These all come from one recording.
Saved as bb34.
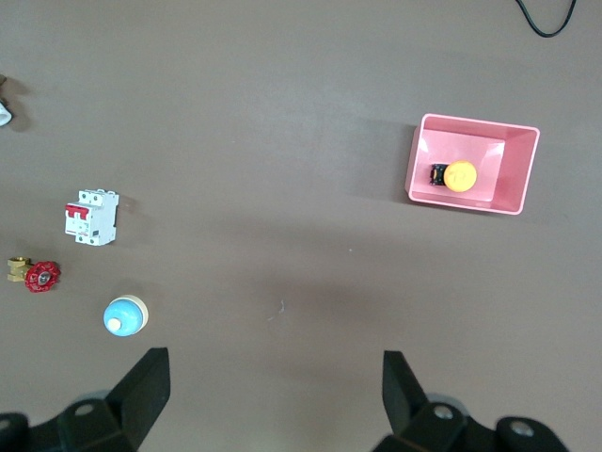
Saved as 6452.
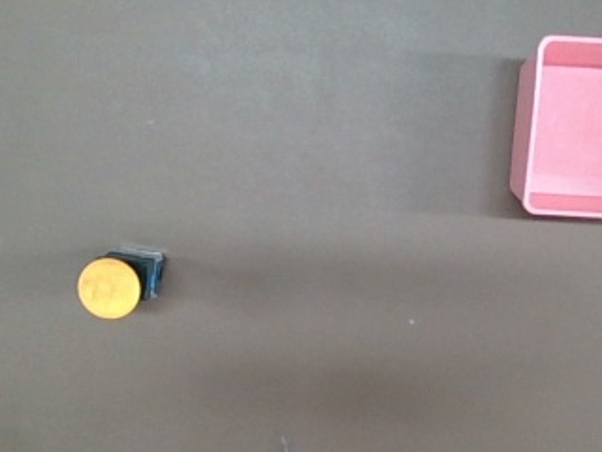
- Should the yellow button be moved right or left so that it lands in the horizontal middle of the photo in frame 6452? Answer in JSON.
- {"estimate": "right"}
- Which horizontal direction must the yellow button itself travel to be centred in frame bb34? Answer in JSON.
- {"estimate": "left"}
